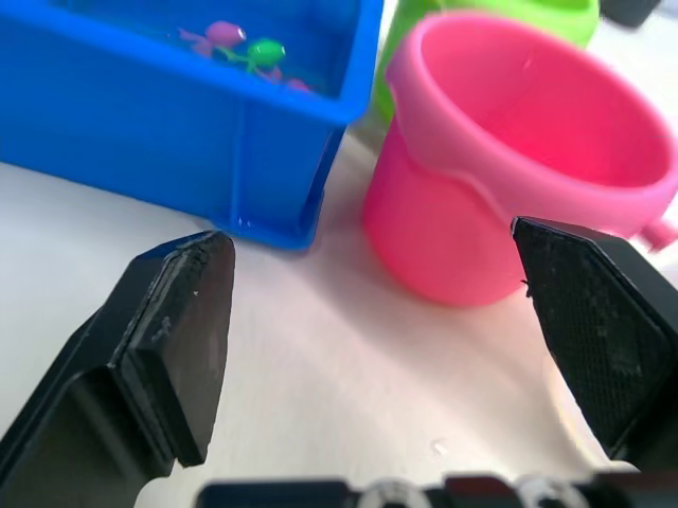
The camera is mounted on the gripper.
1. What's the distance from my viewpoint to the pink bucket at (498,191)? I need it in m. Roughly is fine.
Maybe 0.14 meters.
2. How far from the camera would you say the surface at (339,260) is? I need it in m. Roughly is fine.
Around 0.21 meters.
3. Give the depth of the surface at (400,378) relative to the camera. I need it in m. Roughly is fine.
Roughly 0.18 meters.
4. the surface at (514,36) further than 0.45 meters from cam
No
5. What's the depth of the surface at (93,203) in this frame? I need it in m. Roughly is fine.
The camera is 0.19 meters from the surface at (93,203).
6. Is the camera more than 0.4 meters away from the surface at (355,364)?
No
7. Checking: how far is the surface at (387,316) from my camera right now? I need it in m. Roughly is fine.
Roughly 0.19 meters.
